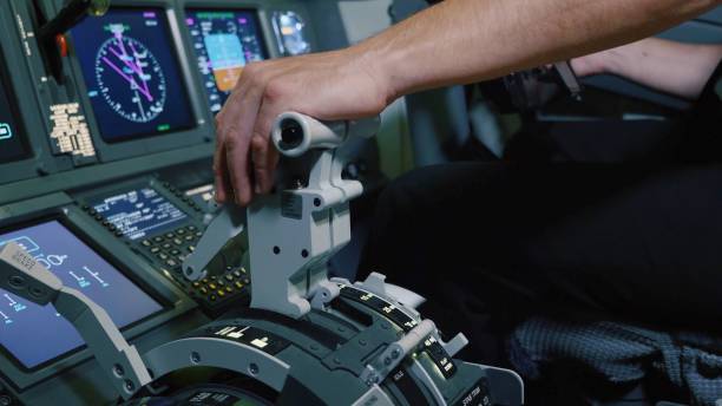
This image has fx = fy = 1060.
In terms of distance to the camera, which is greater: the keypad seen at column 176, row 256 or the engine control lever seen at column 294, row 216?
The keypad
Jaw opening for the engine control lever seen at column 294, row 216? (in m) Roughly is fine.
0.12 metres
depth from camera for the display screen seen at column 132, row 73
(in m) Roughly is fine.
1.44 metres
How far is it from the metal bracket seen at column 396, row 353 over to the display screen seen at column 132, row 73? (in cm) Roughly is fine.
71 centimetres
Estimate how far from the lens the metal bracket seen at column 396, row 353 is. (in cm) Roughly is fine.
90 centimetres
